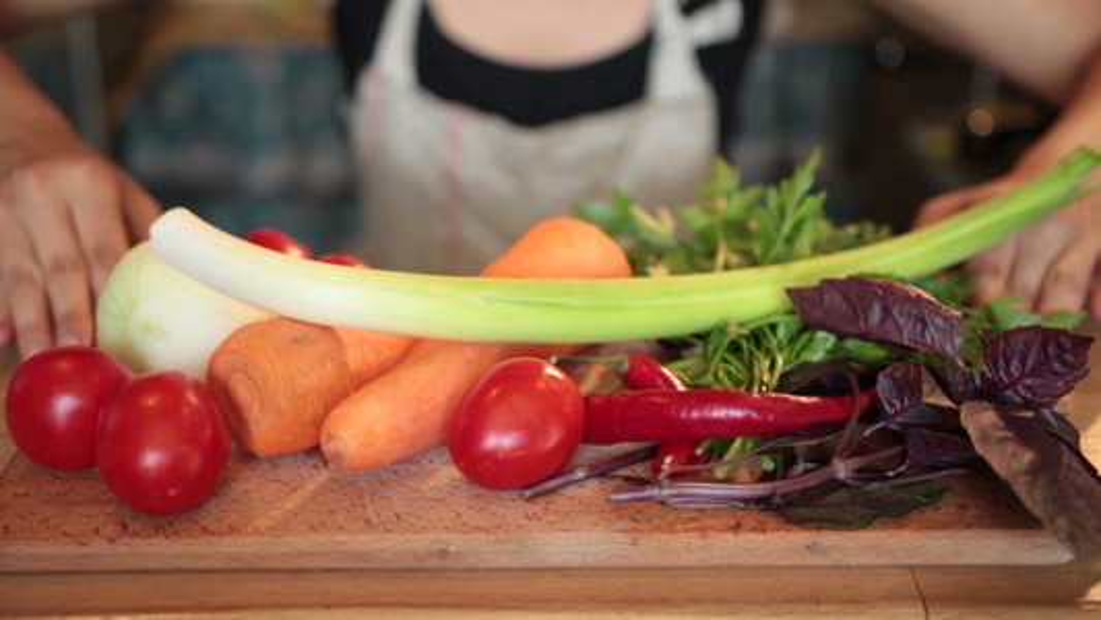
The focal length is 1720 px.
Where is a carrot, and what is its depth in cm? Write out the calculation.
Pixel: (457, 366)
Endpoints: (333, 466), (606, 234)
Size in pixels = √((606 − 333)² + (466 − 234)²) = 358 px
Real size ≈ 14.5 cm
Distance = focal length × real size ÷ size in pixels = 1720 × 14.5 ÷ 358 = 69.7 cm
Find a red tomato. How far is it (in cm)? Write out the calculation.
Pixel: (162, 443)
Endpoints: (162, 513), (164, 370)
Size in pixels = √((164 − 162)² + (513 − 370)²) = 143 px
Real size ≈ 5.3 cm
Distance = focal length × real size ÷ size in pixels = 1720 × 5.3 ÷ 143 = 63.7 cm
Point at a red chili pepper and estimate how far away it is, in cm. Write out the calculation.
Pixel: (707, 414)
Endpoints: (585, 420), (870, 406)
Size in pixels = √((870 − 585)² + (420 − 406)²) = 285 px
Real size ≈ 11.1 cm
Distance = focal length × real size ÷ size in pixels = 1720 × 11.1 ÷ 285 = 67.0 cm
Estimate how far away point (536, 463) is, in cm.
65.3
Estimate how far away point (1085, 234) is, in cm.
82.2
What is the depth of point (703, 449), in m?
0.68
